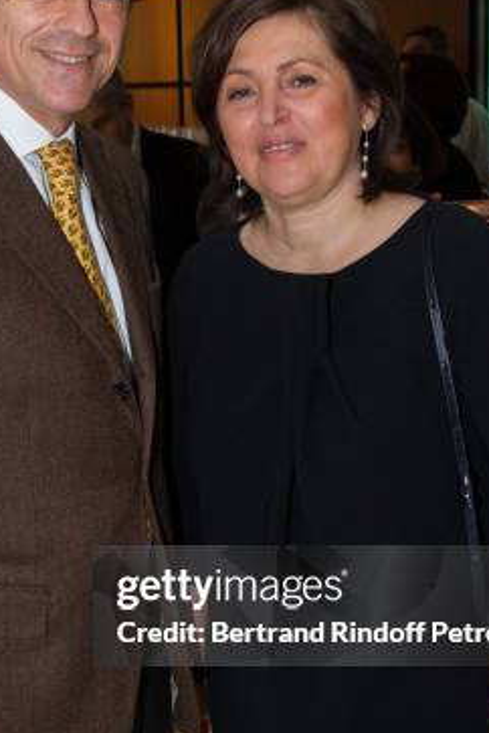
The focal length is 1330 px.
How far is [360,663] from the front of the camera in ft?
5.59

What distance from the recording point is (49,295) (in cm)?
152

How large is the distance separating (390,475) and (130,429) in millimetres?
327

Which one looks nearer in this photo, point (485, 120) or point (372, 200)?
point (372, 200)

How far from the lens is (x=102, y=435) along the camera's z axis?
5.11ft

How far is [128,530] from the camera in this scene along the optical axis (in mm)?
1607

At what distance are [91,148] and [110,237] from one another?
0.20 metres

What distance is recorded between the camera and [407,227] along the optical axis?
5.54ft

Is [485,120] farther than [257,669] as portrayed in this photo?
Yes

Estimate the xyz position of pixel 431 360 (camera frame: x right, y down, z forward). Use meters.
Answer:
(0.23, -0.01, 1.62)

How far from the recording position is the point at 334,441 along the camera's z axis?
166cm

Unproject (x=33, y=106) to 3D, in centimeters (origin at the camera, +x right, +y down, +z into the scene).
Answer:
(-26, -32, 161)

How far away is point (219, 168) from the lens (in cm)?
193

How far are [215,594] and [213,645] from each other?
0.08 metres

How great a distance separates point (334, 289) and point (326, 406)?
15cm

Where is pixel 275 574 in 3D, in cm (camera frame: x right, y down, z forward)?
(4, 27, 171)

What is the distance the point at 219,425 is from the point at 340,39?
20.5 inches

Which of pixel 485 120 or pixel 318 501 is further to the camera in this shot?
pixel 485 120

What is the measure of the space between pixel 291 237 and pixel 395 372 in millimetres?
255

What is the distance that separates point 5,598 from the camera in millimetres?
1519

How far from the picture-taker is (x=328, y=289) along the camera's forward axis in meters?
1.71
